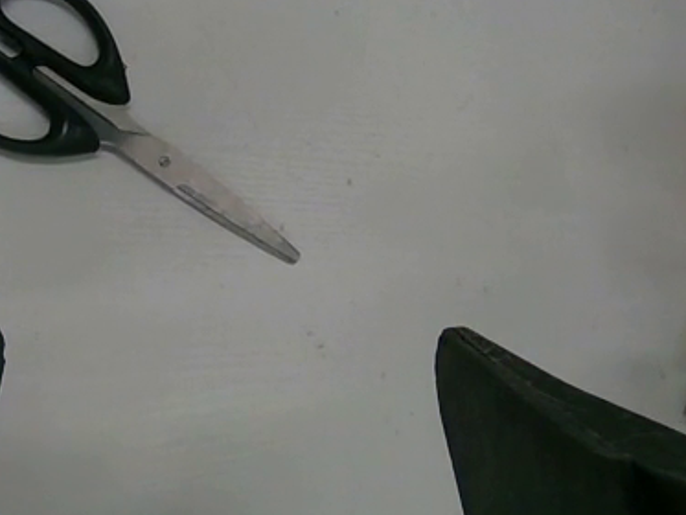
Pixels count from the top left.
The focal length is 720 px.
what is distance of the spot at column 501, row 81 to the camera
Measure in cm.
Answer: 37.0 cm
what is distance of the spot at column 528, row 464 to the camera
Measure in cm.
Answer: 10.7 cm
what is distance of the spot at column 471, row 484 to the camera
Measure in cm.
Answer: 13.1 cm
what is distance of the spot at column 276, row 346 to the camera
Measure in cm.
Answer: 30.3 cm
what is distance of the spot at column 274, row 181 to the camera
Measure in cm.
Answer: 30.2 cm
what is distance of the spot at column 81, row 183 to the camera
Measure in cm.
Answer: 25.9 cm
